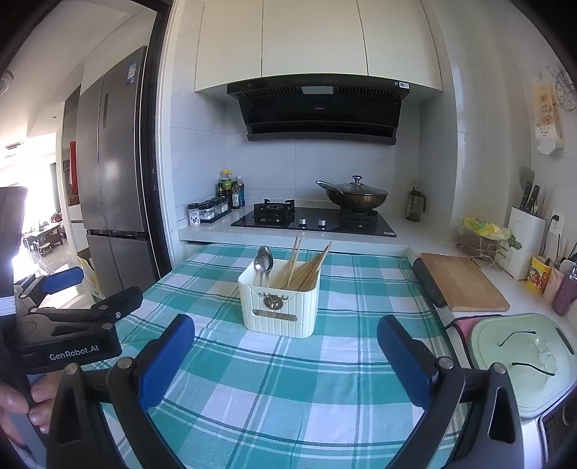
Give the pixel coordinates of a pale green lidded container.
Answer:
(523,360)

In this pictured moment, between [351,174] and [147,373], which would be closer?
[147,373]

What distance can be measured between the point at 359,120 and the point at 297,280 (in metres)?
0.994

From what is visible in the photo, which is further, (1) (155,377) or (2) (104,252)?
(2) (104,252)

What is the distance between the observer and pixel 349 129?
1079mm

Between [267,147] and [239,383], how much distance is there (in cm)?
132.3

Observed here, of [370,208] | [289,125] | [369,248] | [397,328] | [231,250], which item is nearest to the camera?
[397,328]

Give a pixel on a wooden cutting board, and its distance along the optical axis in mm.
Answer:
(463,285), 456 mm

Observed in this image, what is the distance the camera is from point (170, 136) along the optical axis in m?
0.825

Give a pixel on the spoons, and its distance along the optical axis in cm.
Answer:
(264,260), 52.5 cm

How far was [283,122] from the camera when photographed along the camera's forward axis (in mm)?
1111

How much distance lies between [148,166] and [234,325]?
2.665 feet

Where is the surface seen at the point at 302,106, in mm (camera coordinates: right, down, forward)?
(94, -771, 1018)

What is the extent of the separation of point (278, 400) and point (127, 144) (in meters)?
1.221

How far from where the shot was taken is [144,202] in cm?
89.6

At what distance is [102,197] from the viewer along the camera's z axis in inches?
39.01

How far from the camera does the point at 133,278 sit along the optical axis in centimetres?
114.7

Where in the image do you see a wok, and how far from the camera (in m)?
[355, 197], 0.935 m

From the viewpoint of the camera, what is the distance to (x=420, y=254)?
703mm

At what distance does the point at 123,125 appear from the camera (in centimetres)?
78.2

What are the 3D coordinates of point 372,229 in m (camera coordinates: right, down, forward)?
(0.401, -0.090, 0.956)
